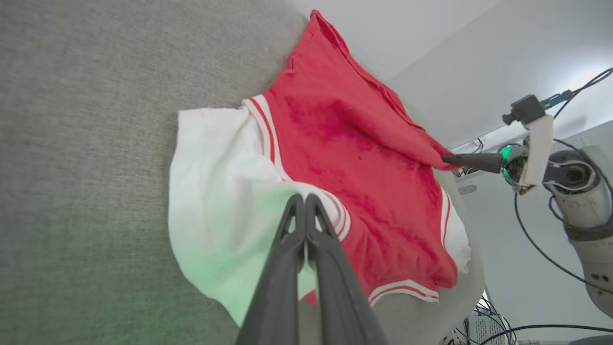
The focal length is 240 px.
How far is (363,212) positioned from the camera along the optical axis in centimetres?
21.9

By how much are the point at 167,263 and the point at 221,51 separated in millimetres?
153

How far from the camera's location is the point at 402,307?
230 mm

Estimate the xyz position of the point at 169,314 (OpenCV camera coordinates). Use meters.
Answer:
(-0.065, 0.072, 0.111)

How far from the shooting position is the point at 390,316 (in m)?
0.214

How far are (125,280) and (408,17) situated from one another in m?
0.712

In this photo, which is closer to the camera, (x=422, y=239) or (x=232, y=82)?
(x=232, y=82)

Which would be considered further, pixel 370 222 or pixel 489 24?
pixel 489 24

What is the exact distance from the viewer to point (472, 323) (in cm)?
93.2

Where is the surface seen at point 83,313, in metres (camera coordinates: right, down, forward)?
(-0.092, 0.061, 0.092)

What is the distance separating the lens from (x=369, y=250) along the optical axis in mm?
204

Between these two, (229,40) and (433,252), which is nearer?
(229,40)

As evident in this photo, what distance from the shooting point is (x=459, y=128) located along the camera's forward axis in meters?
1.235

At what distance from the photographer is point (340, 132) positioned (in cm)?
24.2

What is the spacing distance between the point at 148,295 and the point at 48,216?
54 millimetres

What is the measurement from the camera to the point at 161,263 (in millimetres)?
113

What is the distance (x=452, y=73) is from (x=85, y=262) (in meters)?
1.031
